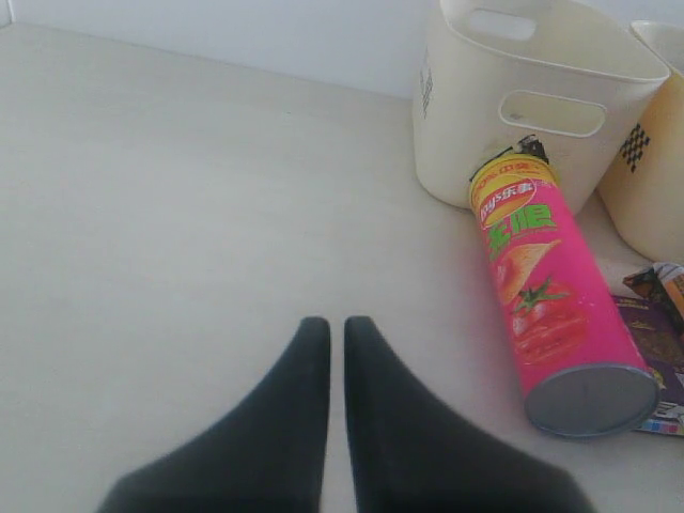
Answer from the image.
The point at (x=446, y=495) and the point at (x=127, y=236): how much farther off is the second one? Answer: 330 millimetres
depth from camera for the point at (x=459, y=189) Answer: 459 millimetres
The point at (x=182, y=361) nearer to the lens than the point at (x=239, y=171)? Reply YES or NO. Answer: YES
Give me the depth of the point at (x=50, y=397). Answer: 276 millimetres
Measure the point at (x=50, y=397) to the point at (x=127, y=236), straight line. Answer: 132 millimetres
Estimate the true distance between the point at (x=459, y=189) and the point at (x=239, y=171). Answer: 194 millimetres
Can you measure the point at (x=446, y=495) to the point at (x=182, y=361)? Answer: 279 millimetres
